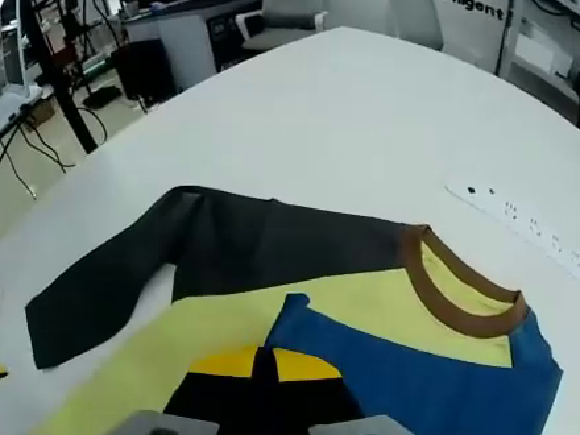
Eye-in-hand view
camera to point [139, 360] distance pls
[millimetres] Answer in a sentence.
The camera is 170 millimeters from point [139, 360].
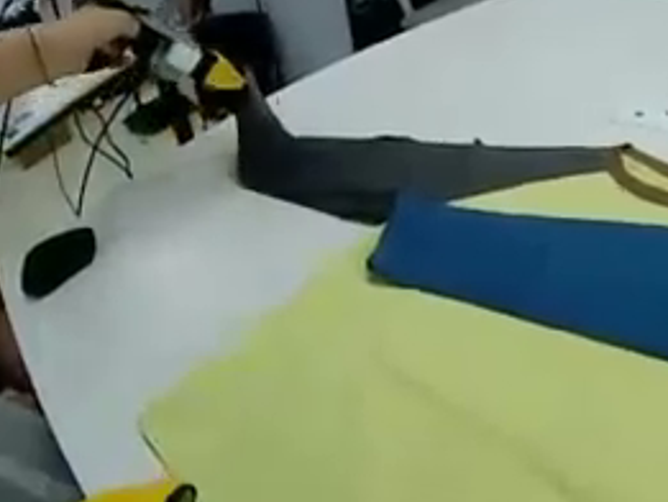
camera to point [159, 318] distance pls
[millimetres] Answer in a sentence.
The camera is 419 millimeters from point [159, 318].
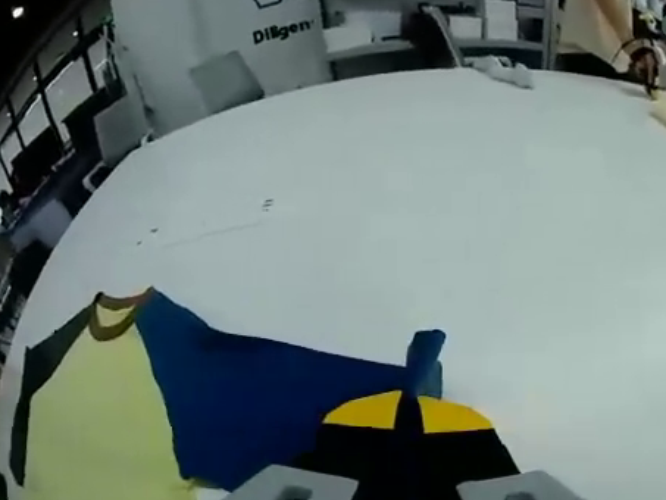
camera to point [532, 237] distance pls
[millimetres] Answer in a sentence.
The camera is 248 millimeters from point [532, 237].
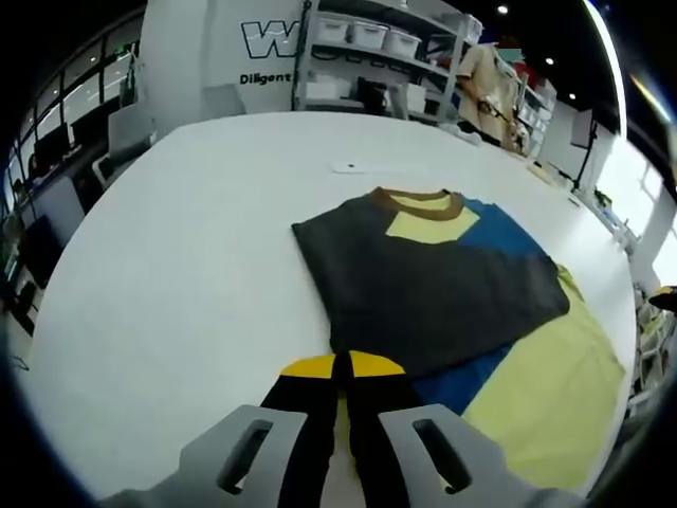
camera to point [274, 249] distance pls
[millimetres] Answer in a sentence.
The camera is 186 millimeters from point [274, 249].
